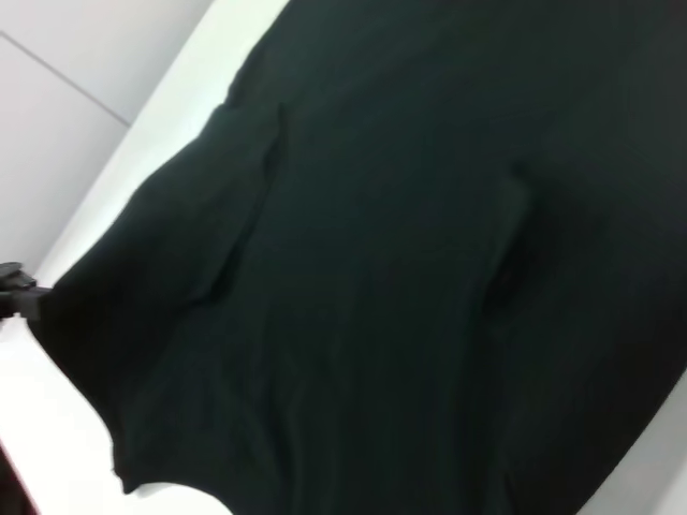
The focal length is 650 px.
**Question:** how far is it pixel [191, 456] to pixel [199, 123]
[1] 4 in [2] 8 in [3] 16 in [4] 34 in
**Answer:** [3] 16 in

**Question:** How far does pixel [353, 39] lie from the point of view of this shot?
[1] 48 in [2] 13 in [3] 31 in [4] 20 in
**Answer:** [4] 20 in

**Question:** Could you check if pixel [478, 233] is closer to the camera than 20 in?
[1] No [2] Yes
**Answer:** [2] Yes

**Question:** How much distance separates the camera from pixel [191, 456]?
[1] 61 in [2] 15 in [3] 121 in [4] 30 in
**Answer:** [2] 15 in

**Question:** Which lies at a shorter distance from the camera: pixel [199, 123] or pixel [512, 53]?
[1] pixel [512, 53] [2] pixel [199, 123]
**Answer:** [1] pixel [512, 53]

